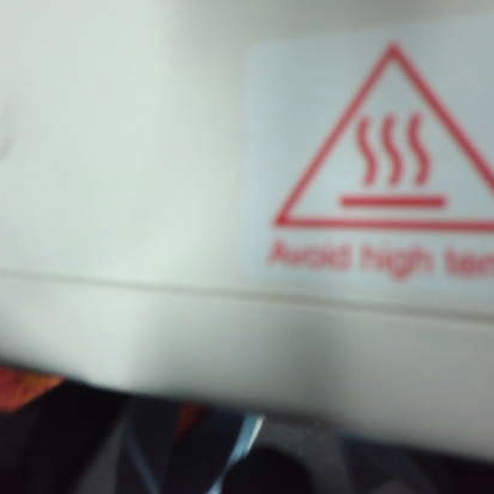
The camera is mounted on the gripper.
At which pixel can you see the red heat warning label, and how far away, in cm?

x=429, y=151, 5.7 centimetres

